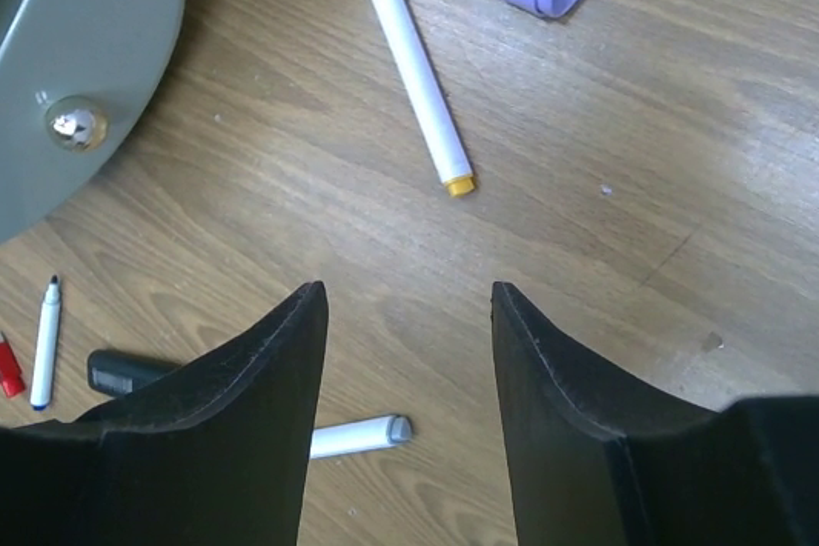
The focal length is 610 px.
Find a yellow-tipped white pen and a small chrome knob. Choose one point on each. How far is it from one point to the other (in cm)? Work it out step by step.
Yellow-tipped white pen: at (404, 43), depth: about 24.4 cm
Small chrome knob: at (77, 122), depth: about 24.4 cm
Difference across the image: about 13.8 cm
Depth difference = 24.4 - 24.4 = 0.0 cm
Distance = sqrt(difference across the image^2 + depth difference^2) = sqrt(13.8^2 + 0.0^2) = 13.8 cm
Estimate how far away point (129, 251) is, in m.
0.33
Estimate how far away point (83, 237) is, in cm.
34.1
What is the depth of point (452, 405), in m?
0.26
